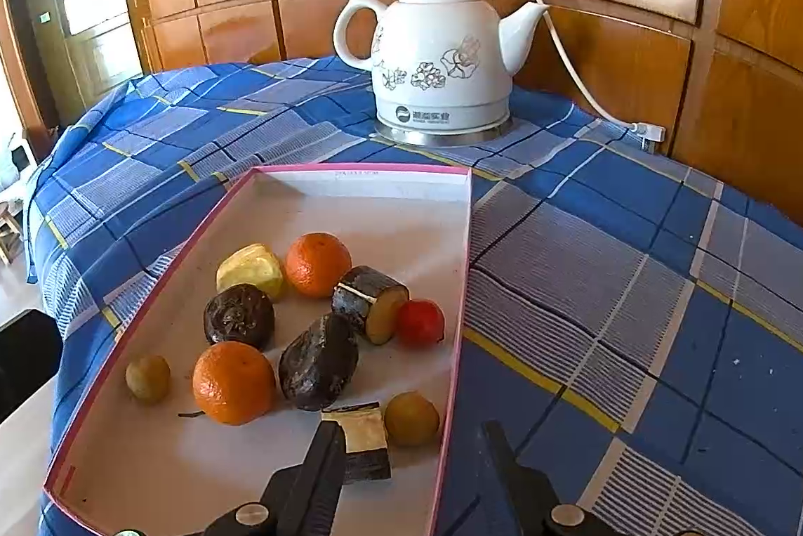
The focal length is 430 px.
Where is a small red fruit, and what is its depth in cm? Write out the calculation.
Location: (419, 325)
Edges: (396, 323), (444, 323)
Apparent size = 444 - 396 = 48 px
True size ≈ 2.5 cm
Depth = focal length * true size / apparent size = 430 * 2.5 / 48 = 22.4 cm
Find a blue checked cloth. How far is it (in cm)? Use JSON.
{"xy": [696, 364], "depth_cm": 22.4}
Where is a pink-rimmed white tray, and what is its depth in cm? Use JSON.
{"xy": [135, 465], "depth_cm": 18.7}
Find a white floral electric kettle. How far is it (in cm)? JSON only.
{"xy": [443, 62], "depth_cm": 35.0}
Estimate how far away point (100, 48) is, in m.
2.719
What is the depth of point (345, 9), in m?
0.386
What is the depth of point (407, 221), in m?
0.314
